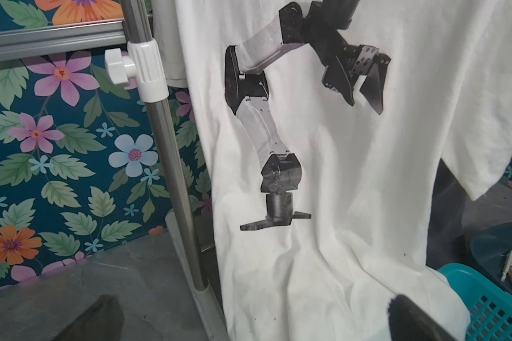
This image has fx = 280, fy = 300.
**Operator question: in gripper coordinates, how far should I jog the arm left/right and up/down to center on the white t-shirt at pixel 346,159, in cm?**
13.2 cm to the right; 10.8 cm down

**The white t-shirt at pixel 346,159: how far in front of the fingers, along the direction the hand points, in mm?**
~302 mm

